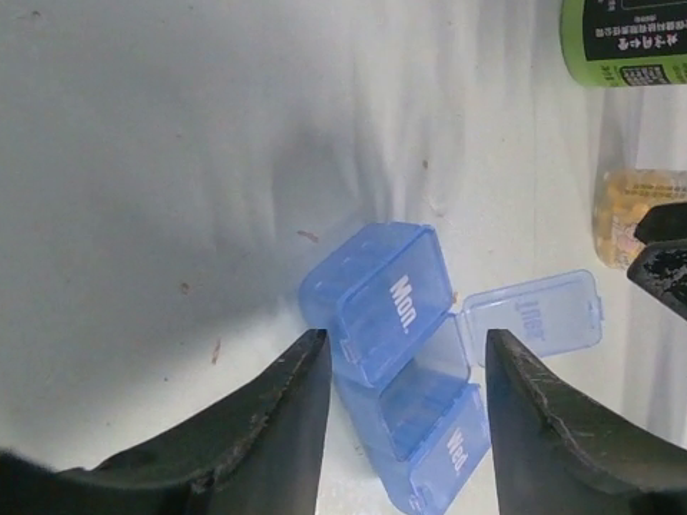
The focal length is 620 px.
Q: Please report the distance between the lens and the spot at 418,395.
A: 18 cm.
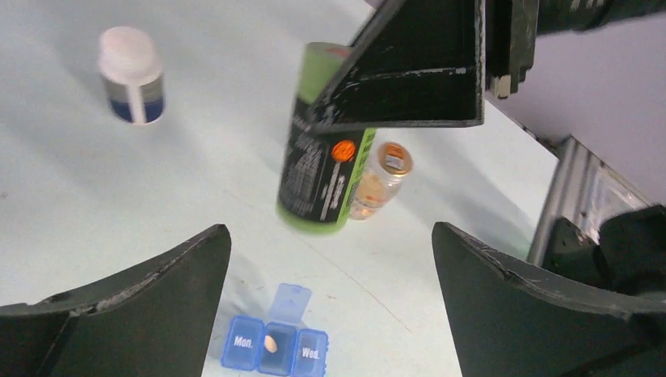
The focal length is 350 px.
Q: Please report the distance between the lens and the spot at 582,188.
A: 58 cm.
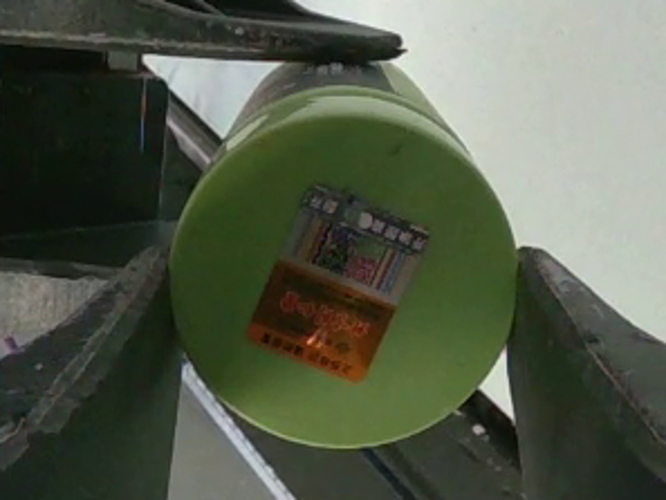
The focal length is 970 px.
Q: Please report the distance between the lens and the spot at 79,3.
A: 19 cm.
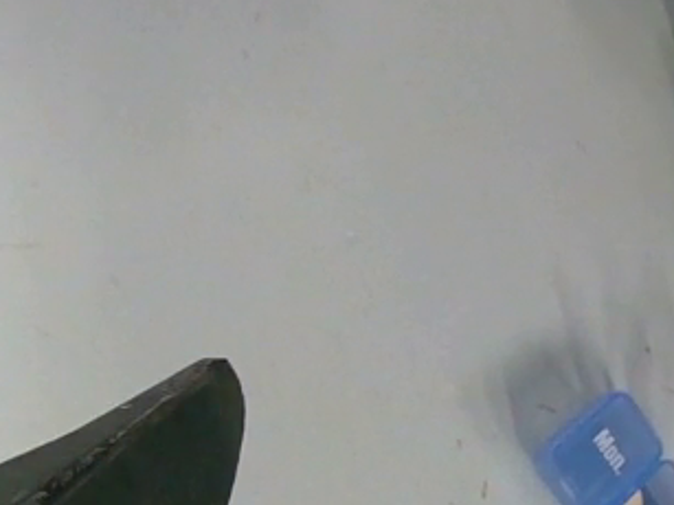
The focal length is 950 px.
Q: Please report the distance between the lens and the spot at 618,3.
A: 39 cm.
